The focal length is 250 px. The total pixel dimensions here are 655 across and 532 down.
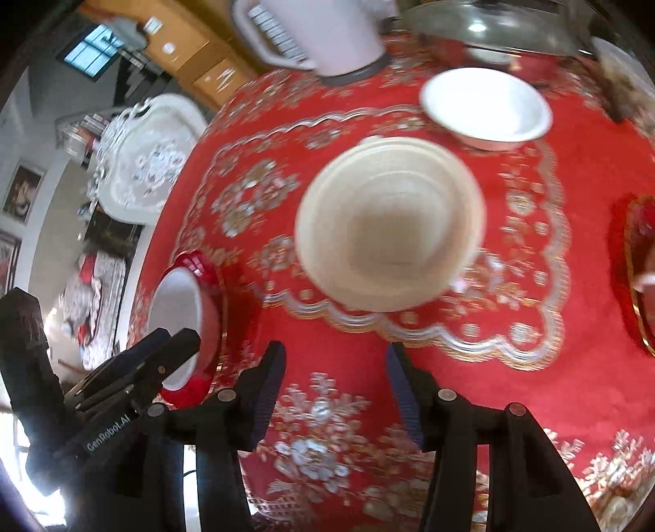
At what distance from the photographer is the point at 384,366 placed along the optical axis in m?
0.20

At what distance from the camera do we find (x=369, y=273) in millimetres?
221

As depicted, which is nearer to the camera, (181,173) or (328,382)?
(328,382)

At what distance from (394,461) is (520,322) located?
0.499 ft

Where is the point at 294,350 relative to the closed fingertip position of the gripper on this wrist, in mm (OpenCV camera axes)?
(-39, 30, 108)

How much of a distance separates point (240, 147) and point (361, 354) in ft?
1.35

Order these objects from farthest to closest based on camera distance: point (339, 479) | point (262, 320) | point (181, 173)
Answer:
point (181, 173), point (262, 320), point (339, 479)

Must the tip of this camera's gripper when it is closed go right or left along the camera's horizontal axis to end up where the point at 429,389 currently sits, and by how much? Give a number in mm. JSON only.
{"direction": "right", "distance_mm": 34}

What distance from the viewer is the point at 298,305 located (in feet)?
0.81

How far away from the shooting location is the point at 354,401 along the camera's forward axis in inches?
7.80

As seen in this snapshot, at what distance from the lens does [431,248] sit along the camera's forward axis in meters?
0.20

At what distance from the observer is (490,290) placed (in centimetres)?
17.2

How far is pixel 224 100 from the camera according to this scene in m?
0.95

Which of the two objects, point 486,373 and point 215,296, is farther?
point 215,296

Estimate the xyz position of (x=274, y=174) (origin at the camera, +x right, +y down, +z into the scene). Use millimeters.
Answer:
(-82, -147, 320)

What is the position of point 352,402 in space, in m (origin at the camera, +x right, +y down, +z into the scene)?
(0.016, 0.104, 0.198)

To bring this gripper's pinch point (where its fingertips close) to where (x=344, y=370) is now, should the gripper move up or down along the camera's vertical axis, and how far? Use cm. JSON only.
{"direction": "down", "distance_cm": 4.1}

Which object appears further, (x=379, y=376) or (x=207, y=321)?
(x=207, y=321)

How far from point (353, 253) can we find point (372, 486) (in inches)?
8.59

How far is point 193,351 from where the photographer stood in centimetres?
14.6

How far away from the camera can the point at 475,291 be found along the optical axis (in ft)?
0.58

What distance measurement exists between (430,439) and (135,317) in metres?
0.62

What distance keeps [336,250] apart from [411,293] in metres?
0.09

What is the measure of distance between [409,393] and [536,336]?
0.14 metres

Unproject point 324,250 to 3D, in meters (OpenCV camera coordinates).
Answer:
(-0.008, -0.026, 0.210)

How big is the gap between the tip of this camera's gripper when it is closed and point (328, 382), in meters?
0.10

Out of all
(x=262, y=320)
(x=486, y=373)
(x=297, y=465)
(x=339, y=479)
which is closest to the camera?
(x=486, y=373)
